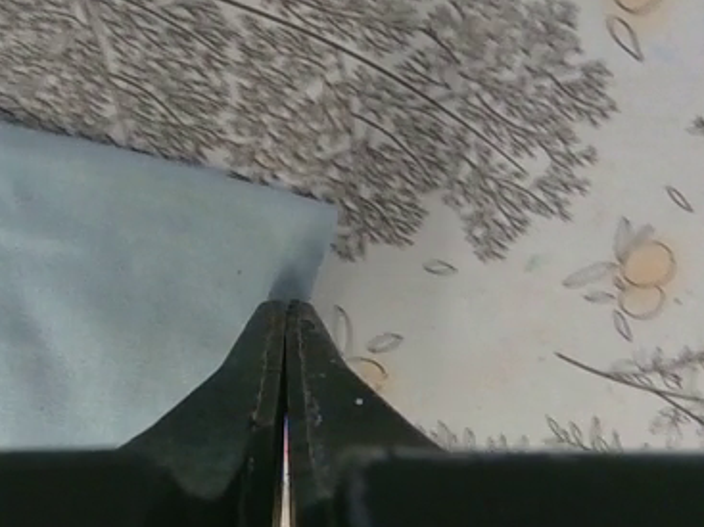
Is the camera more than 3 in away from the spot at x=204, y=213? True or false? True.
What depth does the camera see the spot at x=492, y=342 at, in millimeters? Approx. 157 mm.
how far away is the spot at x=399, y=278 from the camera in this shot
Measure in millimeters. Approx. 151 mm.
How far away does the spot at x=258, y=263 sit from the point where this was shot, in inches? Approx. 6 in.
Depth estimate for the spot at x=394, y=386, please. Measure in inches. Approx. 6 in.
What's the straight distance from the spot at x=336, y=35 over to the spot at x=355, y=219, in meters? Approx. 0.03 m.
